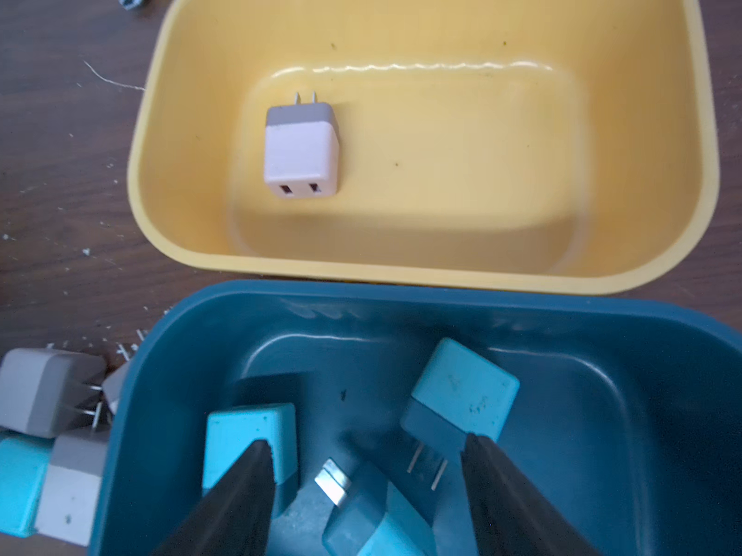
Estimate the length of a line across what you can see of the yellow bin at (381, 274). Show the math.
Real size ~ 25.6 cm
Edges: (131, 147), (718, 147)
Apparent size = 718 - 131 = 587 px
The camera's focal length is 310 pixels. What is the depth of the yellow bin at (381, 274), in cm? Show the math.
Distance = focal length * real size / apparent size = 310 * 25.6 / 587 = 13.5 cm
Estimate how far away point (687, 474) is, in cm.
13.6
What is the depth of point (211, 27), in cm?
18.2
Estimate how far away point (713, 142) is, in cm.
11.8
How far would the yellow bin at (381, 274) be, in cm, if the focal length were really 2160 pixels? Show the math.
Distance = focal length * real size / apparent size = 2160 * 25.6 / 587 = 94.2 cm
